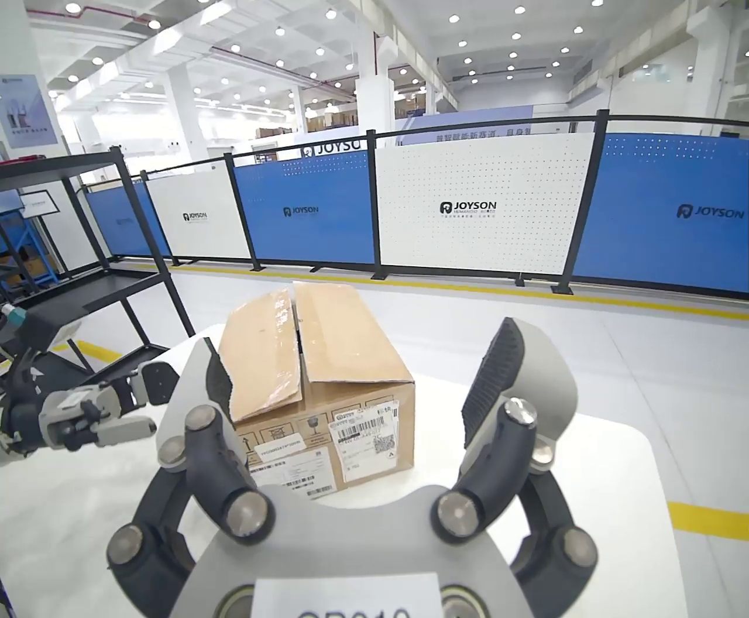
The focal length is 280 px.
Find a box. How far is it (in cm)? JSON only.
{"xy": [320, 406], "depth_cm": 29.9}
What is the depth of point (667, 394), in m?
1.15
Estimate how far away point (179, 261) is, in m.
3.60
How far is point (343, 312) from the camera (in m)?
0.43
